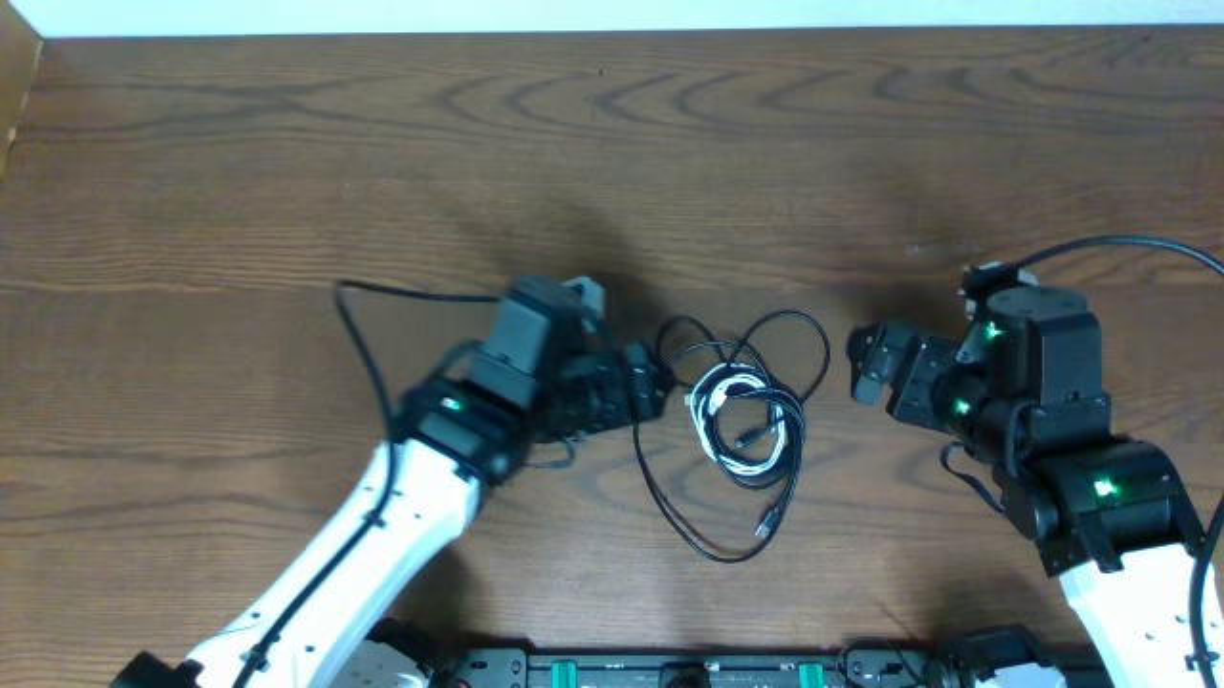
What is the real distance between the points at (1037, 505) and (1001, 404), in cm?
10.3
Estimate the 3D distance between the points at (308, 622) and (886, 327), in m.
0.438
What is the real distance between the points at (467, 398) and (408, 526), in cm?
10.1
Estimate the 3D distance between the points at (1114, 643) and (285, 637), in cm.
43.9
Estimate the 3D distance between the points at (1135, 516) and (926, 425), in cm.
19.0
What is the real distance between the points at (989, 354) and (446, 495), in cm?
34.9
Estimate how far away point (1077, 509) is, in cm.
47.7
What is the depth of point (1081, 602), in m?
0.491
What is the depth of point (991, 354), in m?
0.550
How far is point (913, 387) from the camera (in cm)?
64.1
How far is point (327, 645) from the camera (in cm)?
45.3
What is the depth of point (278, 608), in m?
0.453
